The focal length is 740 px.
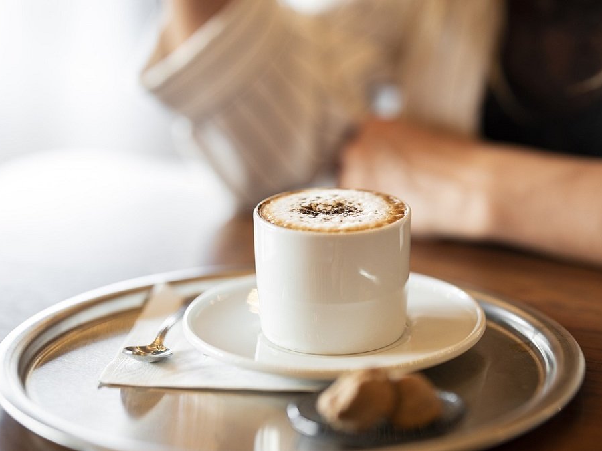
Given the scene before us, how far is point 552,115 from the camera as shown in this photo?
1017 millimetres

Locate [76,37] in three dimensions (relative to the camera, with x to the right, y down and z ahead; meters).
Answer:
(-0.57, -0.48, 1.94)

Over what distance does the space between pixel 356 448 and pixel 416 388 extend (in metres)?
0.04

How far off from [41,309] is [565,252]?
0.52m

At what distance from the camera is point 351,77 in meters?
1.16

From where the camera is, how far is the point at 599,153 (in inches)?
38.5

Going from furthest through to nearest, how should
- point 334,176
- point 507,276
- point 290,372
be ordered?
point 334,176, point 507,276, point 290,372

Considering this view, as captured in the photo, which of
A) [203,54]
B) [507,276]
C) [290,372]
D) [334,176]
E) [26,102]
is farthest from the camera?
[26,102]

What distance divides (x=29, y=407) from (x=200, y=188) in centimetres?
69

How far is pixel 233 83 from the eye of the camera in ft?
3.08

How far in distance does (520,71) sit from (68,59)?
131 centimetres

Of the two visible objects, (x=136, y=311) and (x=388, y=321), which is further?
(x=136, y=311)

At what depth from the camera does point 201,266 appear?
2.49 ft

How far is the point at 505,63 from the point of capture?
1053mm

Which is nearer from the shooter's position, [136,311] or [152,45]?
[136,311]

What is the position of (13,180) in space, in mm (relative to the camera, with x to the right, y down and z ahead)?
(-424, -67, 1118)

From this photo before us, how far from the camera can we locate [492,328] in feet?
1.81

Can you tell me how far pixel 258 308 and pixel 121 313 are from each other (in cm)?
12

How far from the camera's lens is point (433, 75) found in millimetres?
1103

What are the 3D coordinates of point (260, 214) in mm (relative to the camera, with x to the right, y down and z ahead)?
(-28, -7, 513)

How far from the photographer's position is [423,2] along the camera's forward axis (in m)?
1.15

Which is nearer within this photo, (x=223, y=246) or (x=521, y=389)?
(x=521, y=389)

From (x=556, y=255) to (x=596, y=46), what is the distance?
34cm
